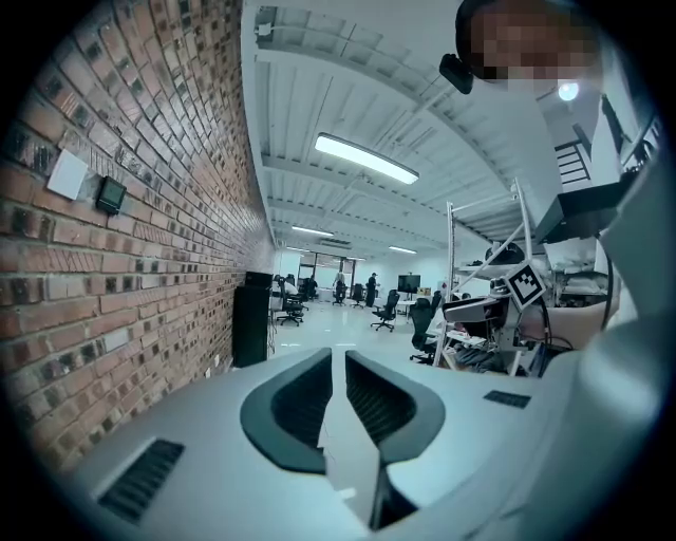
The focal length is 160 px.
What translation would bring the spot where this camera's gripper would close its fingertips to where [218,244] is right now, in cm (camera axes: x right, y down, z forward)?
(-113.4, -25.3, 112.9)

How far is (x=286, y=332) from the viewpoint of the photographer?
11.789 ft

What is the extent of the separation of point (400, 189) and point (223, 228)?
10.129 ft

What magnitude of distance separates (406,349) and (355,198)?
370.2cm

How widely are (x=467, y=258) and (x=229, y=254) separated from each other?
234.47 inches

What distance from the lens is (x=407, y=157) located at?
2.035m

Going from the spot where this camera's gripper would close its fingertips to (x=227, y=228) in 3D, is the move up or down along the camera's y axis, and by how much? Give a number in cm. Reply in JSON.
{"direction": "up", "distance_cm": 43.9}

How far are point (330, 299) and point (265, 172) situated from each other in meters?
4.394

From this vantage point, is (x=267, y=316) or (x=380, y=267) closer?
(x=267, y=316)

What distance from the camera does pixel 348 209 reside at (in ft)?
13.703

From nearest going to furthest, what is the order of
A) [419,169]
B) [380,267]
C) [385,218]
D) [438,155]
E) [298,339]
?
1. [438,155]
2. [419,169]
3. [298,339]
4. [385,218]
5. [380,267]

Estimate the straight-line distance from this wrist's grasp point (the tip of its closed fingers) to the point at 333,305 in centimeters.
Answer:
595.7

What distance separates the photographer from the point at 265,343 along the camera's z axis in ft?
6.528

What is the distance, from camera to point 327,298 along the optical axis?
5.650 metres

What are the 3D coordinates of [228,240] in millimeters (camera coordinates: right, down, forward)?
(-1202, -279, 1485)

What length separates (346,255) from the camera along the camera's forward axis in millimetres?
5463

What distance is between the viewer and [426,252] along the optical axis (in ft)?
17.087

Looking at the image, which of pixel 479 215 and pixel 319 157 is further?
pixel 319 157

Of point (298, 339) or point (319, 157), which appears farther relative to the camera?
point (298, 339)

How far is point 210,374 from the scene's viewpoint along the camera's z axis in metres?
1.067

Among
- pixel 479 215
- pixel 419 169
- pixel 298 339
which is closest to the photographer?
pixel 479 215

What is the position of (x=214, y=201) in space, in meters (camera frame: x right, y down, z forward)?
(-1.009, -0.523, 1.023)

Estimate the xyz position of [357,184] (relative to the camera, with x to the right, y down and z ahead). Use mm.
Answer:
(313, -1543, 2779)

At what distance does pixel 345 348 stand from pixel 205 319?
2.829 m

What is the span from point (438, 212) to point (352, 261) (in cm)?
326.0

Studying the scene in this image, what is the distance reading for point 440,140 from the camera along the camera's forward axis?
153.9 centimetres

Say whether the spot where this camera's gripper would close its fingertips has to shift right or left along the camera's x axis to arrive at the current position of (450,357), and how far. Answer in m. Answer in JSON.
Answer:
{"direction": "right", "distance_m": 0.980}
